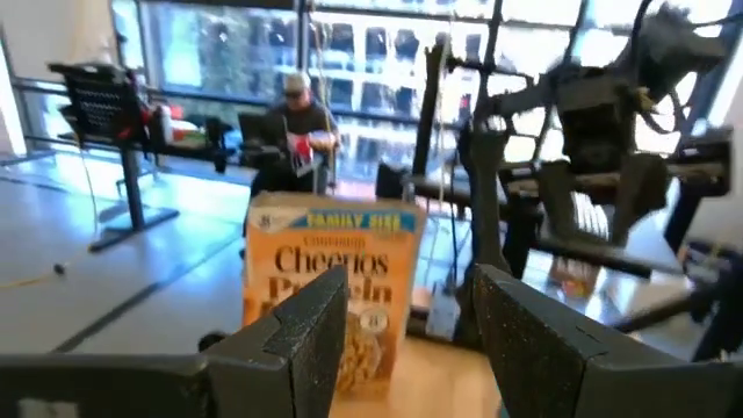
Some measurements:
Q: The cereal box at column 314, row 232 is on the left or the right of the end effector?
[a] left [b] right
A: [a] left
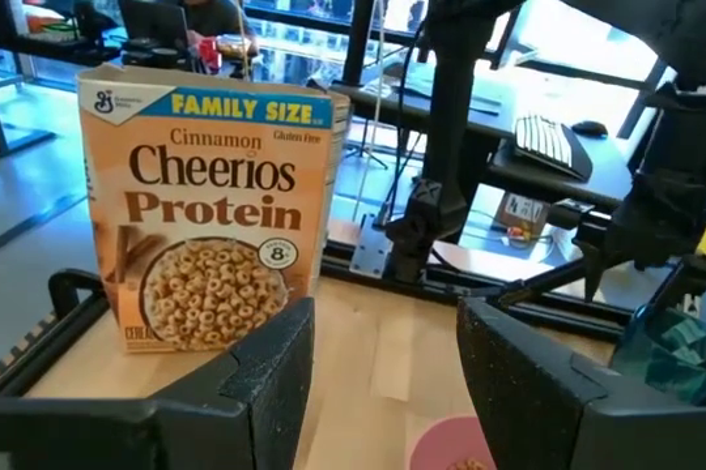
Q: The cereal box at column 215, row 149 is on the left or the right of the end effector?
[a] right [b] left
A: [b] left
